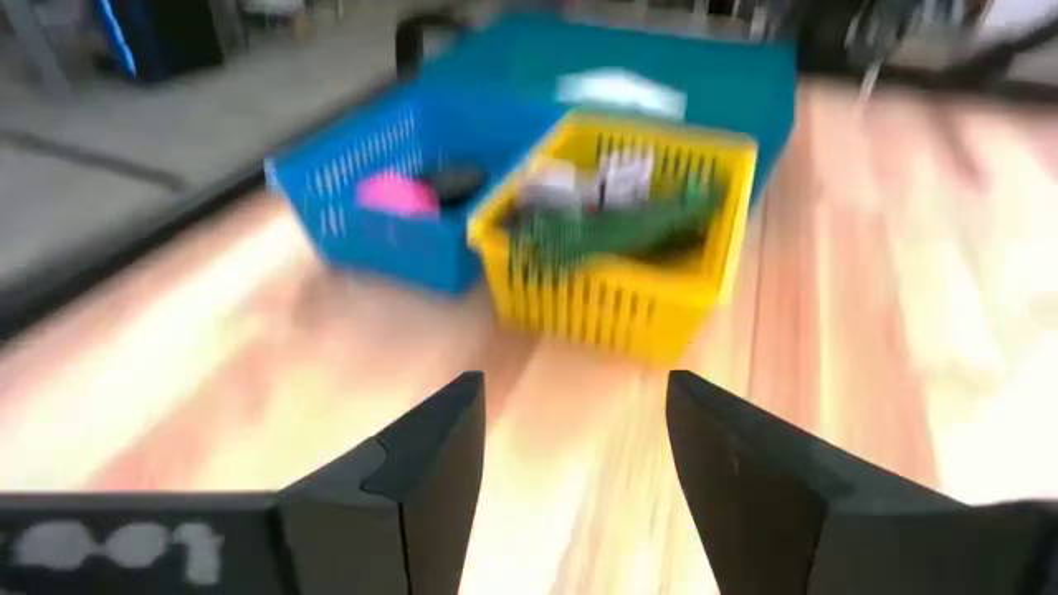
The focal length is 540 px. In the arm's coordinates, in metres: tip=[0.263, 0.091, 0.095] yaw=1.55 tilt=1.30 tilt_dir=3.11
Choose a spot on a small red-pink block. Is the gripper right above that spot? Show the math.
Small red-pink block: at (394, 192)
Going straight down, the gripper lands: below the picture
Offset right in the picture ≈ -0.087 m
Offset up in the picture ≈ 0.206 m
Picture right, in the arm's axes = (cos(yaw), sin(yaw)) = (cos(1.55), sin(1.55)) = (0.021, 1.000)
Picture up, in the arm's axes = (-sin(yaw), cos(yaw)) = (-1.000, 0.021)
Move = offset right · picture right + offset up · picture up = -0.087 · (0.021, 1.000) + 0.206 · (-1.000, 0.021) = (-0.208, -0.083) m
Goal = tip + move = (0.263, 0.091) + (-0.208, -0.083) = (0.055, 0.008) m
Distance to move = √((-0.208)² + (-0.083)²) = 0.224 m
Lined up (within 0.02 m)? 0.224 ≥ 0.02, so no
